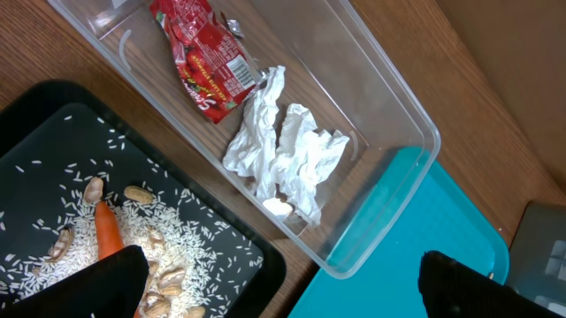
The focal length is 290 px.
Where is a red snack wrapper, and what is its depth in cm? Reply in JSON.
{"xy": [218, 76], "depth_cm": 28.0}
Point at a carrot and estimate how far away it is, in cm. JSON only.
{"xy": [109, 238], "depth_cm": 24.4}
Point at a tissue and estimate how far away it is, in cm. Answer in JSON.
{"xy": [250, 154], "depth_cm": 29.7}
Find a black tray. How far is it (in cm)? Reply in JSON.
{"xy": [56, 100], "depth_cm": 24.8}
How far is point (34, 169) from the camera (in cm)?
24.3
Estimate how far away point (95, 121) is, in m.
0.26
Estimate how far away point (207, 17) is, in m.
0.27
